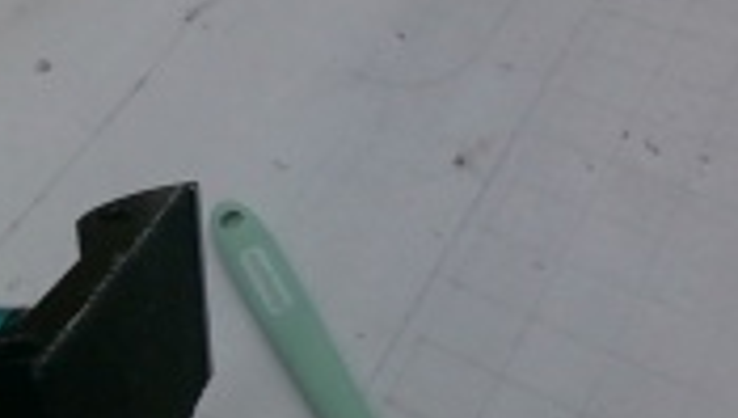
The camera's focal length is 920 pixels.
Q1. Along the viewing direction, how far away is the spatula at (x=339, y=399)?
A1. 24.5 cm

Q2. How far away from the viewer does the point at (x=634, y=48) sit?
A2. 30.2 cm

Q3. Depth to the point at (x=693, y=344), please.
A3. 24.2 cm

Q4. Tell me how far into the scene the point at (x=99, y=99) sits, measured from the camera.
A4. 31.8 cm

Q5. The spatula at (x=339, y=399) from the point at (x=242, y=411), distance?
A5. 2.7 cm

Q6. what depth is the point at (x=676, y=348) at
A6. 24.2 cm

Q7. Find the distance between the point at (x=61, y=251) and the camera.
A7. 28.5 cm

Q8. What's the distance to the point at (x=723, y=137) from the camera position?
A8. 27.8 cm

